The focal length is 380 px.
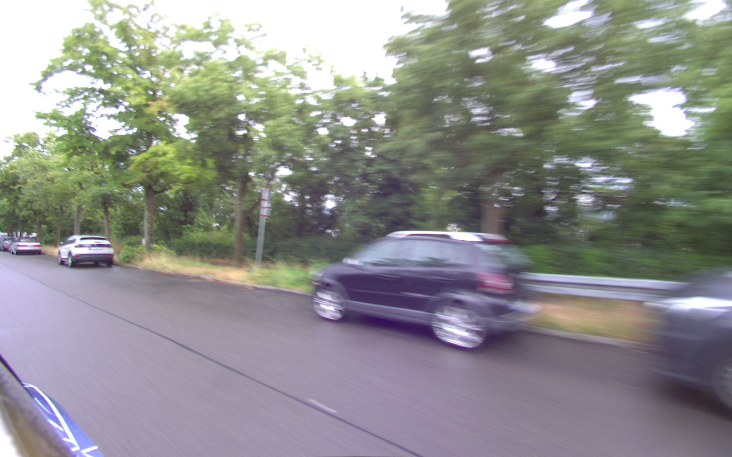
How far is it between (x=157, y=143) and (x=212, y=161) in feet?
28.2

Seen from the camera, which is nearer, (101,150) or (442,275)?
(442,275)

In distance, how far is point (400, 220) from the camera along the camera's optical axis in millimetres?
13494

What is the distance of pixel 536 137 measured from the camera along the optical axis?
7066mm

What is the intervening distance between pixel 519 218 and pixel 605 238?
2.31m

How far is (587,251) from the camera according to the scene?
965 cm

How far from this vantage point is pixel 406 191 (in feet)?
46.9

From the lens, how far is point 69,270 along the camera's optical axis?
1715 cm

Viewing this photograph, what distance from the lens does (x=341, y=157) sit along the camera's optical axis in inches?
565

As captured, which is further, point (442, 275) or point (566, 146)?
point (566, 146)

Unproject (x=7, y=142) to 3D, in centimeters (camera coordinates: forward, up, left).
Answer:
(3795, 820, 3520)

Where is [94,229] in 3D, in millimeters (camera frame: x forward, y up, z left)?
(39472, -238, 27621)

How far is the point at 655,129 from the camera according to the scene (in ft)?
16.5

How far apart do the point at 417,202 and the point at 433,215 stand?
988 mm

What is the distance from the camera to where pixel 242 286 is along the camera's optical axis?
11.3 meters

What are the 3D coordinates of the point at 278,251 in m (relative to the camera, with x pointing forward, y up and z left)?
(18.70, -1.15, 4.05)

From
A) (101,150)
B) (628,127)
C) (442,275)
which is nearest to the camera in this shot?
(442,275)

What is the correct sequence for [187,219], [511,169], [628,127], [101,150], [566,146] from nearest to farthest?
[628,127]
[511,169]
[566,146]
[101,150]
[187,219]

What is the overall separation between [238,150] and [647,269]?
483 inches

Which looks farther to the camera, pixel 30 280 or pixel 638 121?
pixel 30 280

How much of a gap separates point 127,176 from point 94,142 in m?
2.09

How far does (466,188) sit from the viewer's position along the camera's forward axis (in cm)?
1127

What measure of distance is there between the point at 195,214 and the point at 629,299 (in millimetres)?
27101
